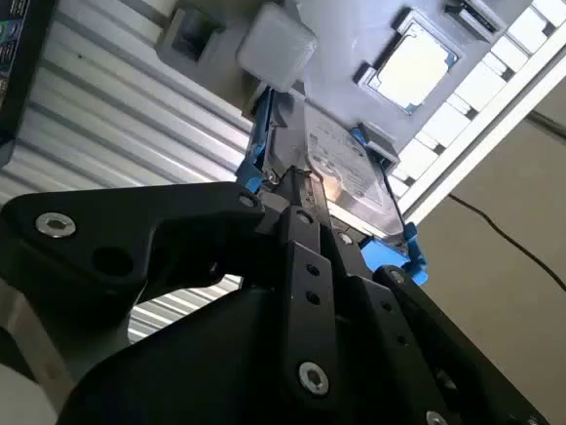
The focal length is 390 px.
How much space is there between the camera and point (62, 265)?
0.066m

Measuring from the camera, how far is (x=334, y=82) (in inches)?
12.12

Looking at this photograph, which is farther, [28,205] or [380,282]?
[380,282]

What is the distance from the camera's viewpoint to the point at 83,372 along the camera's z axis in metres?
0.063

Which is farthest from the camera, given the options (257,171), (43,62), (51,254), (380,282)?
(43,62)

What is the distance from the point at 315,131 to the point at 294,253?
18.4 cm

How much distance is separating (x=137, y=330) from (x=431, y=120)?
1.350ft

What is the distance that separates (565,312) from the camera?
165.2 cm

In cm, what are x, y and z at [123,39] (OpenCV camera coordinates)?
(-12.4, -13.5, 29.7)

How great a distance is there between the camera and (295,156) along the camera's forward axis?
217mm

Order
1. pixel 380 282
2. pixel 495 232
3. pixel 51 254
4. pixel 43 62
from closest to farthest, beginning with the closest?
pixel 51 254, pixel 380 282, pixel 43 62, pixel 495 232

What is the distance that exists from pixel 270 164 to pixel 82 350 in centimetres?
13.9

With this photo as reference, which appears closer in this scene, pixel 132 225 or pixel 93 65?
pixel 132 225

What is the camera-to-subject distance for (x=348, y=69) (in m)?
0.302

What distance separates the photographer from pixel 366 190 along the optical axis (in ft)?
0.792

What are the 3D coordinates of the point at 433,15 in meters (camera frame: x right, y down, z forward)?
(0.111, -0.146, 0.279)

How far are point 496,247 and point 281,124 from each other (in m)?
1.459

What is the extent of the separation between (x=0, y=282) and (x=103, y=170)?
31.4 cm

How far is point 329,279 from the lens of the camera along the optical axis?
0.315ft

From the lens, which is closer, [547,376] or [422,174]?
[422,174]

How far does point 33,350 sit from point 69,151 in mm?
327

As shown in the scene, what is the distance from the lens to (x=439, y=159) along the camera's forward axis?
35.3 cm

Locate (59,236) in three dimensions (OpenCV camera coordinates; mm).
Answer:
(-41, 4, 70)
